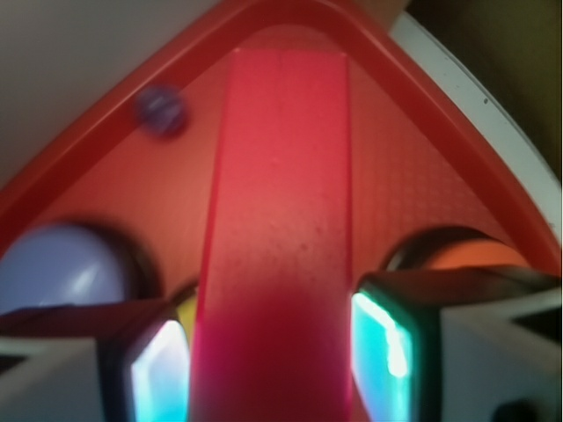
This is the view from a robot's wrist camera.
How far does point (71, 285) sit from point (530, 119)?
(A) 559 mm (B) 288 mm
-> B
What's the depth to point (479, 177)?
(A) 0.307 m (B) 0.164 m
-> B
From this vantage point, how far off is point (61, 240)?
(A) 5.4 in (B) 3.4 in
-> A
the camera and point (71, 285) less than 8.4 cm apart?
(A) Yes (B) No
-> B
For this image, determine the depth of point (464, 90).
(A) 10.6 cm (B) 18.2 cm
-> B
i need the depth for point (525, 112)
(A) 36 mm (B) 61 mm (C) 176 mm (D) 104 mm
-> C
